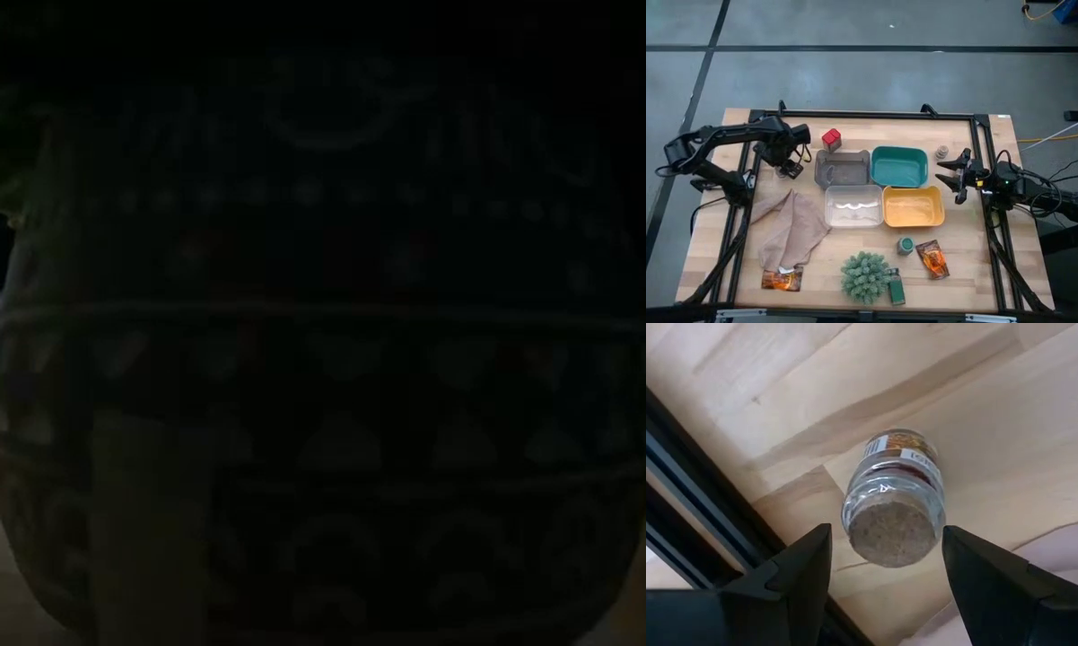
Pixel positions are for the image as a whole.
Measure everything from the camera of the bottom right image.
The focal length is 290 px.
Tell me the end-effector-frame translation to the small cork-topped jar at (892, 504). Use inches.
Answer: right 0.1in / up 0.6in / back 0.2in
